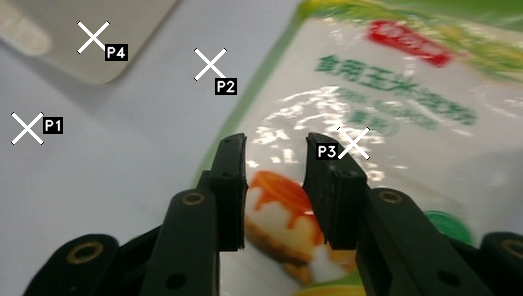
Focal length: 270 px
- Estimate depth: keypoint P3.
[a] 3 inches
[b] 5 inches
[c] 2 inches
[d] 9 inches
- [b] 5 inches
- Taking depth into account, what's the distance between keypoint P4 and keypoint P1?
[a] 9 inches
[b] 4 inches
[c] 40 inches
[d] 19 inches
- [b] 4 inches
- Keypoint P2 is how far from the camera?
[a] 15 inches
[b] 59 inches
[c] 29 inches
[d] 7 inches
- [d] 7 inches
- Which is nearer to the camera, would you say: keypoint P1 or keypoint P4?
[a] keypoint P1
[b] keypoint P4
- [b] keypoint P4
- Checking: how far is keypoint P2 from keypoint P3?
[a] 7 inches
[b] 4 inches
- [b] 4 inches
